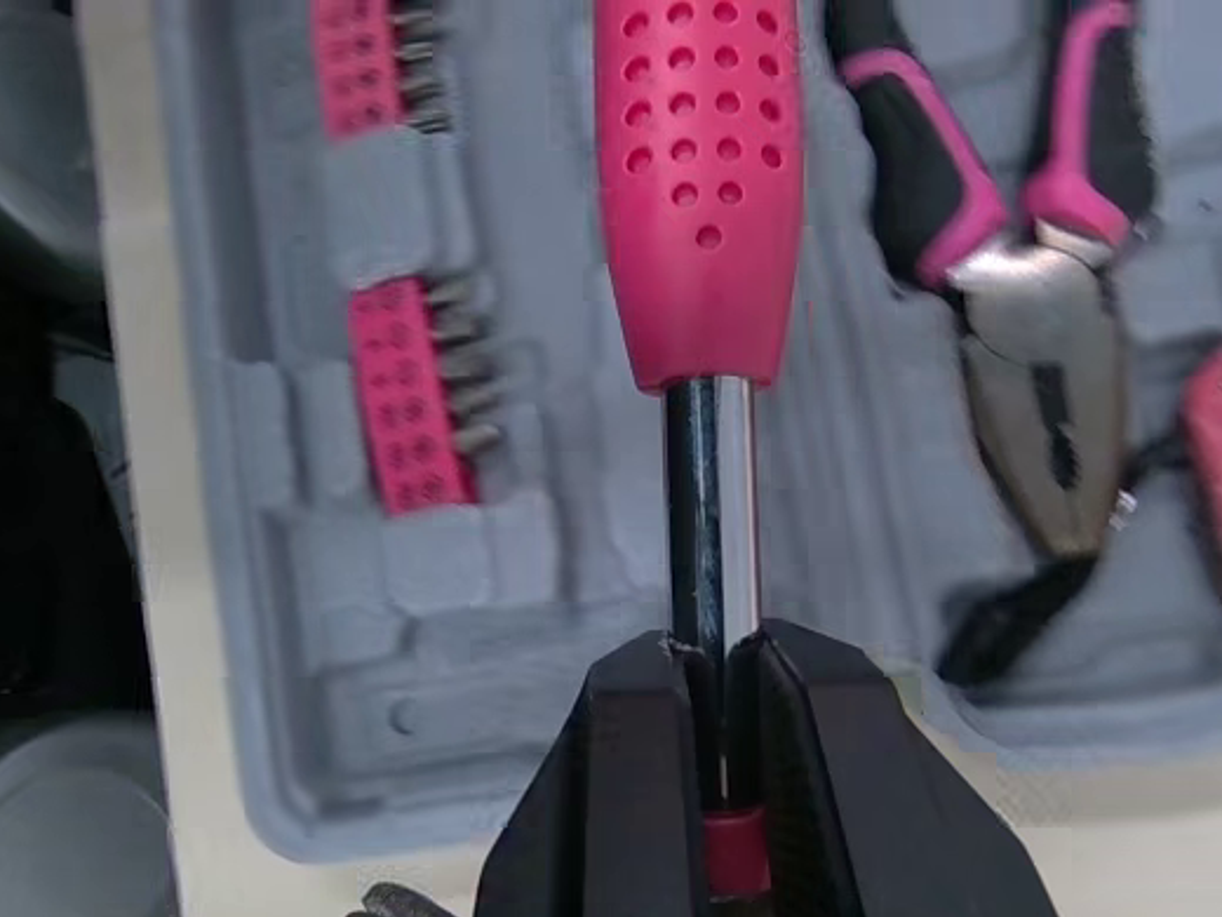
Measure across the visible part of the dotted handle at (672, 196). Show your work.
Physical size ~ 2.1 cm
Edges: (602, 196), (800, 196)
Apparent size = 800 - 602 = 198 px
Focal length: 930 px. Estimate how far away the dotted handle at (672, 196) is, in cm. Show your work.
Depth = focal length * physical size / apparent size = 930 * 2.1 / 198 = 9.9 cm
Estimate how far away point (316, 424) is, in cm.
18.6
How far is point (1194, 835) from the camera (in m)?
0.163
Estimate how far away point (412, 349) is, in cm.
17.8
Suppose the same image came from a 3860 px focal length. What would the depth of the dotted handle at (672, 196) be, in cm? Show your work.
Depth = focal length * physical size / apparent size = 3860 * 2.1 / 198 = 40.9 cm
